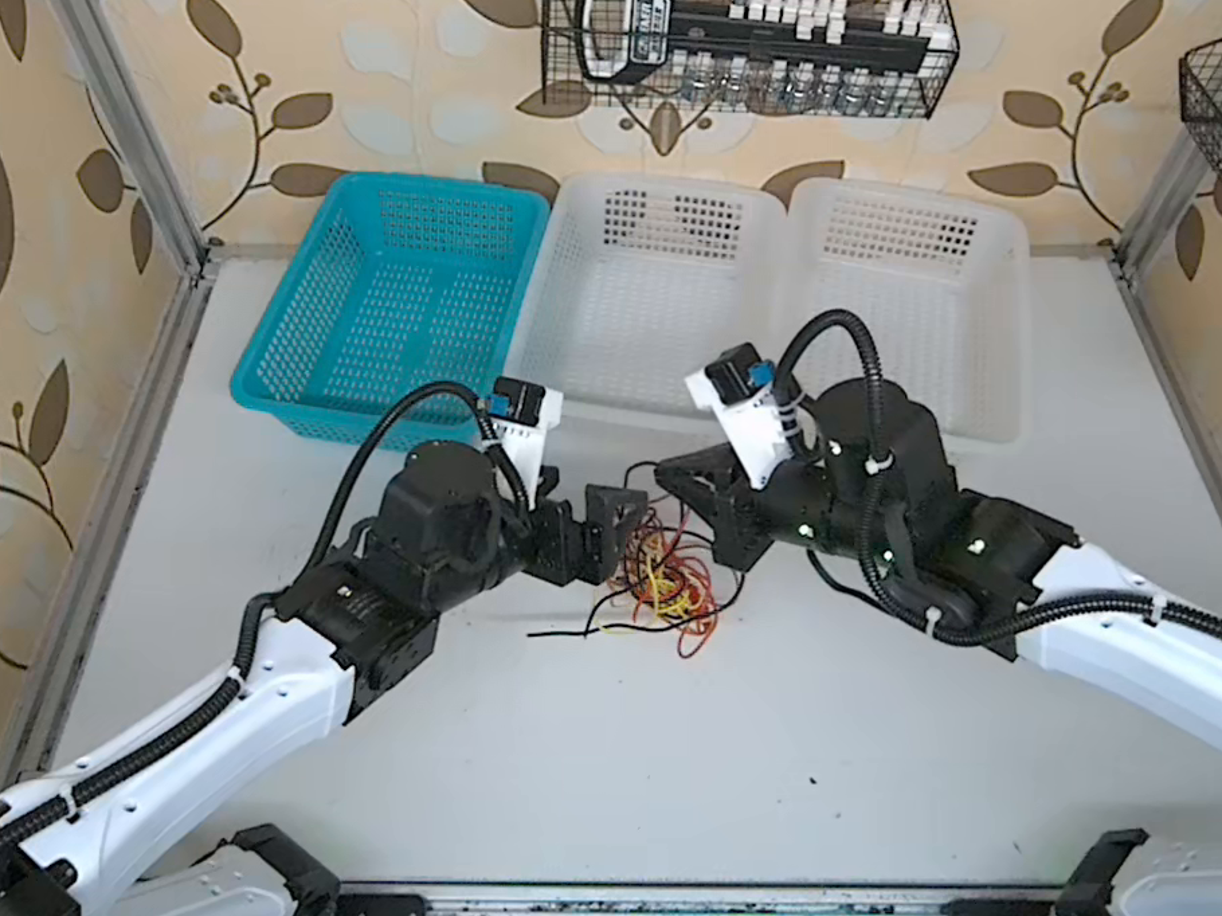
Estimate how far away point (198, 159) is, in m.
1.170
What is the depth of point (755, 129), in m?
1.121
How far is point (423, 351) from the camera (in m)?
1.136
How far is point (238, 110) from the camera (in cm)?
110.5
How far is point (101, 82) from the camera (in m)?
1.044
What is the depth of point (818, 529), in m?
0.644
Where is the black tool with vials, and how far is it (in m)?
(783, 44), 0.838 m
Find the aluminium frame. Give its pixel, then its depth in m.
(91, 11), 0.998 m
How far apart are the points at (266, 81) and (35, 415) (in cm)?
41.8
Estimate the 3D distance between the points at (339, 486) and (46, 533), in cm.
45.3
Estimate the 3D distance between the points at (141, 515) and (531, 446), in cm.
51.9
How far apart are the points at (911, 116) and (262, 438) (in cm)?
72.3
